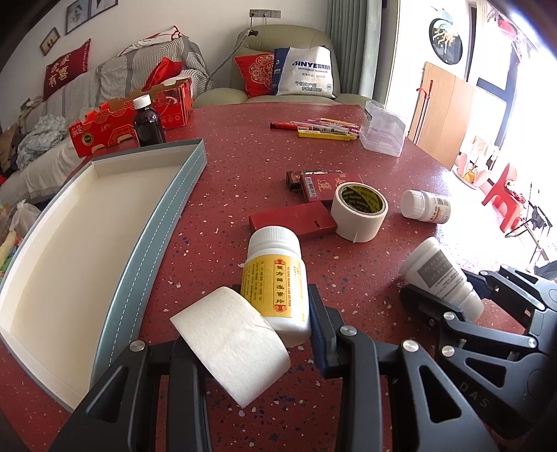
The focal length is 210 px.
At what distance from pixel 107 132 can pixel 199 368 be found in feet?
1.638

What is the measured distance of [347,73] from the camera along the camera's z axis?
111.5cm

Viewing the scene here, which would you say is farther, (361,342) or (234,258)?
(234,258)

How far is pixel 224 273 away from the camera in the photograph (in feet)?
0.495

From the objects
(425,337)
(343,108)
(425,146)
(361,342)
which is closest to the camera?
(361,342)

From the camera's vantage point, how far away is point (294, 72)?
84.2cm

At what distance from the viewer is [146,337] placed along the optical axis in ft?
0.371

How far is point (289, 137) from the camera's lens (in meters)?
0.321

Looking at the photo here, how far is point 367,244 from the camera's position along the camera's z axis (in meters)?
0.171

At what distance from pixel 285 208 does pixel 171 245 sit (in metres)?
0.102

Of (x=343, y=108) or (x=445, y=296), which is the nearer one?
(x=445, y=296)

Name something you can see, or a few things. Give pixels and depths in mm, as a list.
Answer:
- yellow bottle (275, 278): 95 mm
- red table (244, 146): 293 mm
- tray (188, 174): 196 mm

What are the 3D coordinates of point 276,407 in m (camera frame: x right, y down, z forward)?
(0.002, 0.093, 0.090)

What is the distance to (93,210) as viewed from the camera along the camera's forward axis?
19.4cm

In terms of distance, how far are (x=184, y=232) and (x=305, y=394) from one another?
0.155 m

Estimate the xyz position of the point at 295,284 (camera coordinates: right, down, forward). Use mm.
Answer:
(10, 21, 96)

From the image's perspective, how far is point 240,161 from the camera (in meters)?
0.261

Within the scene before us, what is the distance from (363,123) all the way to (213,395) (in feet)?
1.335
